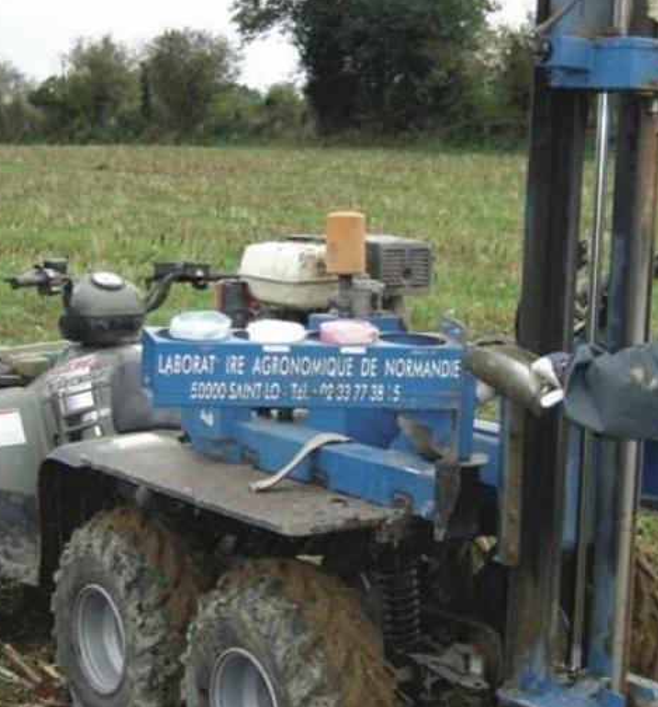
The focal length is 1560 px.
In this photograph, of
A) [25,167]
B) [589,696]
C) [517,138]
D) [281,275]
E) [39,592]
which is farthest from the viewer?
[517,138]

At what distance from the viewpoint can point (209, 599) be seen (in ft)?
13.4

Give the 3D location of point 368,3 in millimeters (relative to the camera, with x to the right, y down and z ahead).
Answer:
(1222, -10851, 48406)

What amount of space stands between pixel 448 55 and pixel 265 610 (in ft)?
145

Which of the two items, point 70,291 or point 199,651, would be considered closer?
point 199,651

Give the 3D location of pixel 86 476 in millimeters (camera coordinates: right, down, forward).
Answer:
(-778, 394, 5022)

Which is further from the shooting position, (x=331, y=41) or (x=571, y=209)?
(x=331, y=41)

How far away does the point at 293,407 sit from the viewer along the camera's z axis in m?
4.04

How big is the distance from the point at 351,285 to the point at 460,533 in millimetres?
1117

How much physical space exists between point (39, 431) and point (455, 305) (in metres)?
6.99

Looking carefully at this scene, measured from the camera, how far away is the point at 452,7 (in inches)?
1894

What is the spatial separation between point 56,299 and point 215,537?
8.59 metres

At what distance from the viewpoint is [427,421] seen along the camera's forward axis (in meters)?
4.01

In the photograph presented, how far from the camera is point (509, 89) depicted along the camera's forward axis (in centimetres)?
4448

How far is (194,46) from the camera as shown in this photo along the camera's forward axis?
55.0m

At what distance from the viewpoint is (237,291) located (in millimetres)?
5019

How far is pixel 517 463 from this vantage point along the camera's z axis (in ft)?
12.4

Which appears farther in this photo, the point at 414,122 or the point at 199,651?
the point at 414,122

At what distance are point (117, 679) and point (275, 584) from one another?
2.88 feet

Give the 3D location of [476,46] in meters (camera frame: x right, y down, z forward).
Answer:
(4.53, -9.43, 47.88)

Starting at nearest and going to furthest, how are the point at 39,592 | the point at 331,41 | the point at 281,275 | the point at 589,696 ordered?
the point at 589,696 → the point at 281,275 → the point at 39,592 → the point at 331,41

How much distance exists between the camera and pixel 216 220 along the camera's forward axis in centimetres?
1947

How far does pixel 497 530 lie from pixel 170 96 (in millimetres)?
52224
